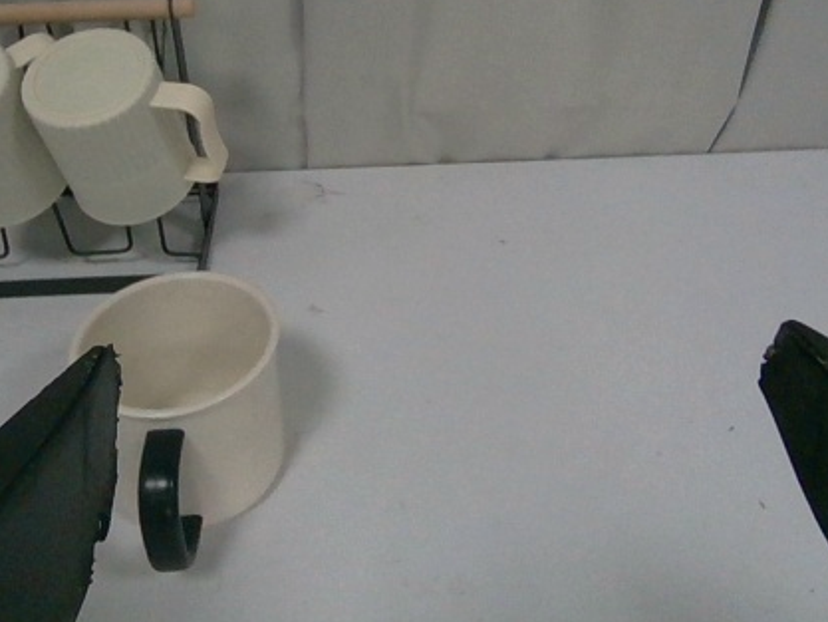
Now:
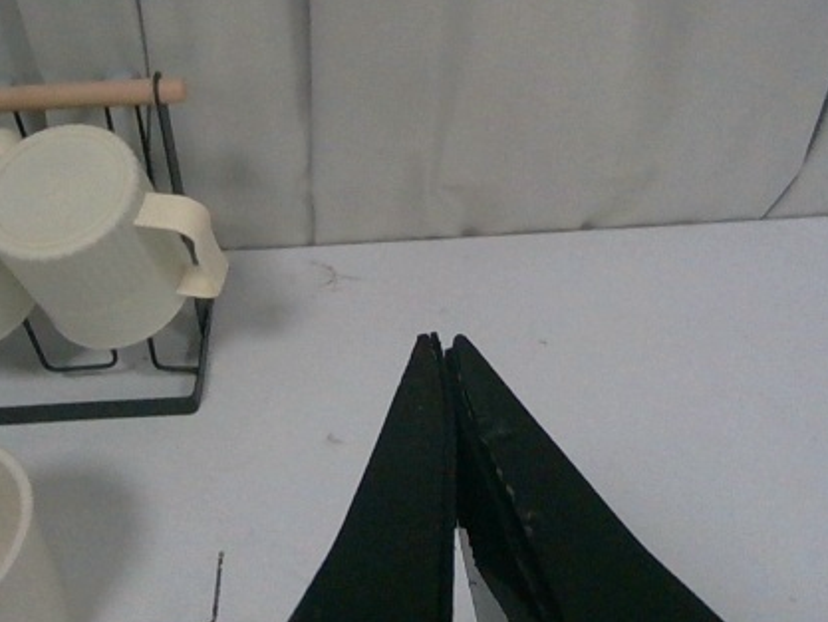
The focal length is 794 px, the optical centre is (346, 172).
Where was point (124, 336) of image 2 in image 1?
[138, 213]
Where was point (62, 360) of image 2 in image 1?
[85, 246]
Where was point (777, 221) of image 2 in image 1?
[720, 155]
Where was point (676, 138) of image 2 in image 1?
[623, 71]
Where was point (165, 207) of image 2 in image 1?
[176, 93]
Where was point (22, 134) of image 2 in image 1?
[56, 38]
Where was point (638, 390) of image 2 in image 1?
[580, 278]
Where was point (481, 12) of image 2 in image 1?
out of view
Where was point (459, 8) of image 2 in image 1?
out of view
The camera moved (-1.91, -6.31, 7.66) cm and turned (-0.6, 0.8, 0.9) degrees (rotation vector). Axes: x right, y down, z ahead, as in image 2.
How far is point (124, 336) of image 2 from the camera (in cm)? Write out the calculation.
Same point in image 1: (138, 213)
Lens distortion: small
Without the rotation = (138, 213) rotated by (0.6, -0.8, -0.9) degrees = (127, 208)
Shift in y = 208 - 336 = -128 px
Pixels from centre = 208 - 172 = 36 px
Depth = (focal length × move down - pixels from centre × move ahead) / shift = (794 × (-6.31) - 36 × 7.66) / (-128) = (-5010.14 - 275.76) / (-128) = -5285.9 / (-128) = 41.3 cm
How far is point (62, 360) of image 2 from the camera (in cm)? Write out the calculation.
Same point in image 1: (85, 246)
Lens distortion: small
Without the rotation = (85, 246) rotated by (0.6, -0.8, -0.9) degrees = (74, 242)
Shift in y = 242 - 360 = -118 px
Pixels from centre = 242 - 172 = 70 px
Depth = (focal length × move down - pixels from centre × move ahead) / shift = (794 × (-6.31) - 70 × 7.66) / (-118) = (-5010.14 - 536.2) / (-118) = -5546.34 / (-118) = 47.0 cm
